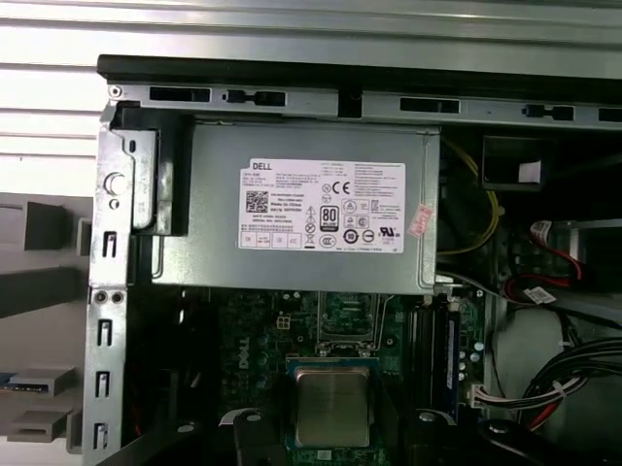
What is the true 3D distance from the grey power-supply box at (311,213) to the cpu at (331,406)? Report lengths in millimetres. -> 84 mm
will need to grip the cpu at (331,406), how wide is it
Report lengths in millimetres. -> 28 mm
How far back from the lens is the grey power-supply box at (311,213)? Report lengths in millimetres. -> 180 mm
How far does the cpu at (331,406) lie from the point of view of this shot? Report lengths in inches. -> 5.9 in
